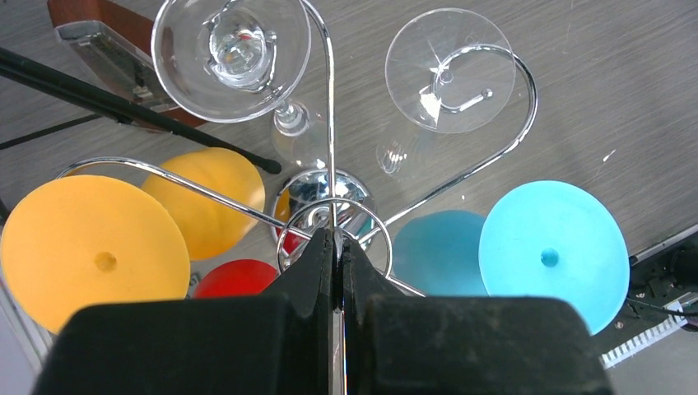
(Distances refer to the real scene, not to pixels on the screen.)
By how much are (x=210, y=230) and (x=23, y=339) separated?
479 mm

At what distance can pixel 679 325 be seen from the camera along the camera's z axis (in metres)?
0.537

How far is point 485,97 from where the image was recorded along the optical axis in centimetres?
16.3

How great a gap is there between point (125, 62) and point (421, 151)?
0.365 meters

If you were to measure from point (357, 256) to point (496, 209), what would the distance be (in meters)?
0.086

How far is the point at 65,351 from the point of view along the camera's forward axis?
0.031m

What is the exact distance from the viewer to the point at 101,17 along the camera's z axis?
11.29 inches

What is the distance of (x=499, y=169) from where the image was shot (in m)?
0.517

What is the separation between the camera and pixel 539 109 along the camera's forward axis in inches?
20.56

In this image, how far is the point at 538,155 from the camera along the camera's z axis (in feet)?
1.714

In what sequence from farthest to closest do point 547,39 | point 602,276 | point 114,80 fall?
point 547,39 → point 114,80 → point 602,276

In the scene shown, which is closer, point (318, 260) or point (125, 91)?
point (318, 260)

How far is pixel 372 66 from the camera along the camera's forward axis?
0.503 meters

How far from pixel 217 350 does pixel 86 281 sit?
157mm

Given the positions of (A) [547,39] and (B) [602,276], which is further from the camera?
(A) [547,39]

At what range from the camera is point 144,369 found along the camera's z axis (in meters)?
0.030

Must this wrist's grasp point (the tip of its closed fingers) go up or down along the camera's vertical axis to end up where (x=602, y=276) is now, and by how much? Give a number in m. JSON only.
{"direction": "down", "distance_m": 0.018}

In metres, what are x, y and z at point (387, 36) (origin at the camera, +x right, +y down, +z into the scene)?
(0.055, -0.231, 0.505)

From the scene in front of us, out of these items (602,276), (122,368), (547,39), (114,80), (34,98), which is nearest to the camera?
(122,368)

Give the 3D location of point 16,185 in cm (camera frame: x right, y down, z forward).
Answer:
(-43.6, -1.7, 46.2)

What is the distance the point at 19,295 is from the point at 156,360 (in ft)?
0.557

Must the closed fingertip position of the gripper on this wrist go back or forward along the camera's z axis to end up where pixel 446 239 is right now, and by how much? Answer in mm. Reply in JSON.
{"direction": "forward", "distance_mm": 99}

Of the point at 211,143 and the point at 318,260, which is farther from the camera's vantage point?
the point at 211,143

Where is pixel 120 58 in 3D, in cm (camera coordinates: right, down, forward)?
(-20.9, -12.8, 32.2)

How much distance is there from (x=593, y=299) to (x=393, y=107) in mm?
388

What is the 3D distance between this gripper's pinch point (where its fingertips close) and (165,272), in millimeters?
77

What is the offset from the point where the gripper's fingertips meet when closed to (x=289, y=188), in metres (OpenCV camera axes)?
(-0.078, -0.032, 0.338)
